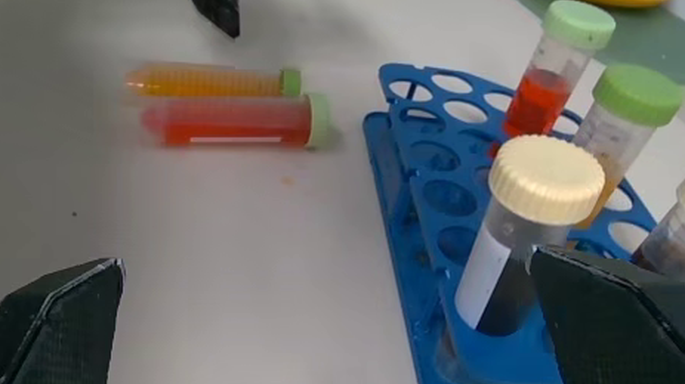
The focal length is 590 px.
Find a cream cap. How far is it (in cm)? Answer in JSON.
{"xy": [546, 179], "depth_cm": 18.1}
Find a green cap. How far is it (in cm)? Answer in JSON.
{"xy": [635, 93], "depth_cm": 24.2}
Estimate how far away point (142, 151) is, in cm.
34.9
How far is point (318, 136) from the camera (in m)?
0.36
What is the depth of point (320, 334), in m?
0.27
